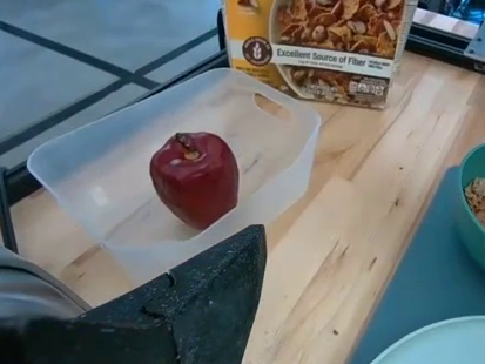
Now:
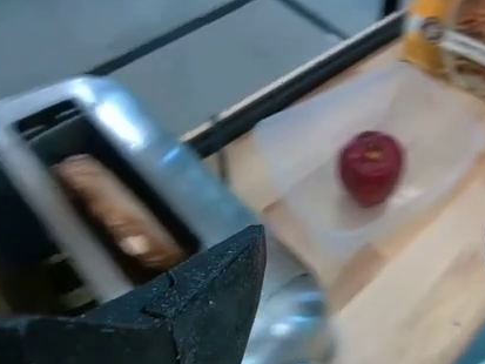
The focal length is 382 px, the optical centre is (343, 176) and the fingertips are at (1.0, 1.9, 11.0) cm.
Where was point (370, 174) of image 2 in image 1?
[190, 176]
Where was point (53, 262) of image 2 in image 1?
out of view
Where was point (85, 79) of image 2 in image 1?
out of view
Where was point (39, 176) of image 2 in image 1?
out of view
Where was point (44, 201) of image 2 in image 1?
out of view
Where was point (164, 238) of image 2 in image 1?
out of view
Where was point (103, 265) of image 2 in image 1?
out of view
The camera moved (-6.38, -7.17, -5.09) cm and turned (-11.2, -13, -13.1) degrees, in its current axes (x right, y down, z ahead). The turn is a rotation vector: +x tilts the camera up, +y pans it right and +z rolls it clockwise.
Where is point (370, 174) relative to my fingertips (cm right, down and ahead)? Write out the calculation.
In image 1: (190, 176)
Lens distortion: small
With the camera's turn undone = (190, 176) rotated by (11.2, 13, 13.1) degrees = (293, 79)
Shift in y = 79 - 174 = -95 px
Pixels from centre = 79 - 176 = -97 px
Depth = (focal length * move down - pixels from centre * move ahead) / shift = (382 * (-7.17) - (-97) * (-5.09)) / (-95) = (-2738.94 - 493.73) / (-95) = -3232.67 / (-95) = 34.0 cm
Right of the camera = (x - centre x) * depth / focal length = (370 - 343) * 34.0 / 382 = 2.4 cm
Down from the camera = (y - centre y) * depth / focal length = (174 - 176) * 34.0 / 382 = -0.2 cm
From the fingertips = (right, down, depth) - fingertips = (2.4, -0.2, 34.0) - (1.0, 1.9, 11.0) = (1.4, -2.1, 23.0) cm
Would closing now pinch that exact spot? no
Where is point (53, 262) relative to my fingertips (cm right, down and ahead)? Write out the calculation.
In image 1: out of view, so can't triangulate
Depth by eye ~ 25.1 cm
Right of the camera ~ -19.3 cm
Down from the camera ~ 5.7 cm
From the fingertips = (right, down, depth) - fingertips = (-19.3, 5.7, 25.1) - (1.0, 1.9, 11.0) = (-20.3, 3.8, 14.1) cm
Would closing now pinch that exact spot? no
